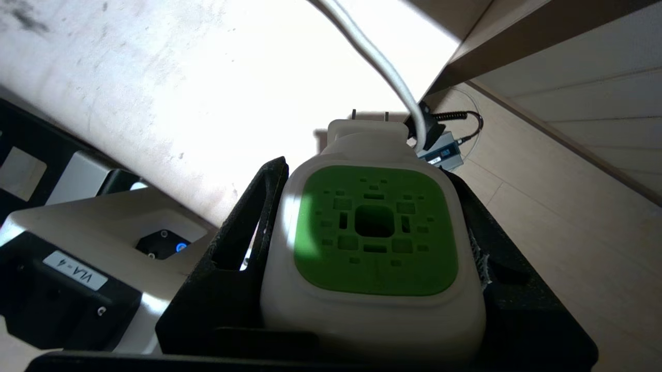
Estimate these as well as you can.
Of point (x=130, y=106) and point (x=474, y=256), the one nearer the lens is point (x=474, y=256).
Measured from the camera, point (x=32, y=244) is 208 millimeters away.
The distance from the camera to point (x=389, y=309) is 74 millimeters.
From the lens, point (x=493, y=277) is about 84 millimeters away.
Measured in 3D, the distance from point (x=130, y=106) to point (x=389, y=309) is 234 millimeters.
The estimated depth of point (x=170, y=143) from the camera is 234 millimeters.
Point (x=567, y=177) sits 960 millimeters from the camera.
